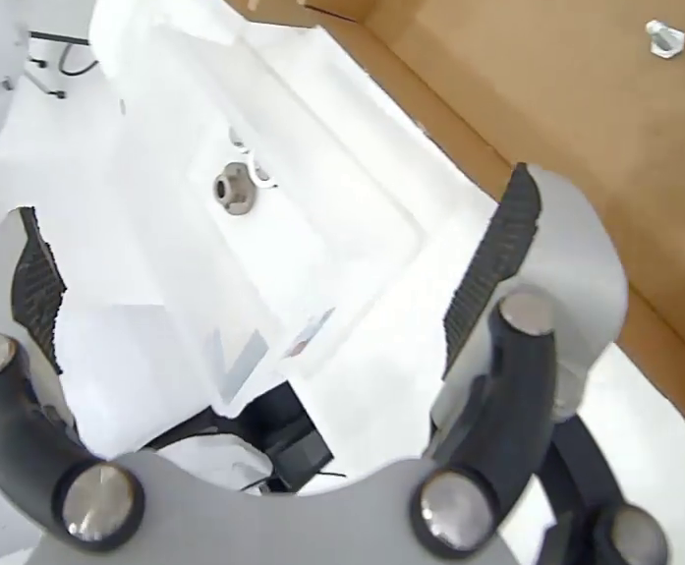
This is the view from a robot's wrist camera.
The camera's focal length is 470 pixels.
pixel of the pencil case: not in this picture
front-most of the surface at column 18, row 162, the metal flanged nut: metal flanged nut
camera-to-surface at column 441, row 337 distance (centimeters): 35.9
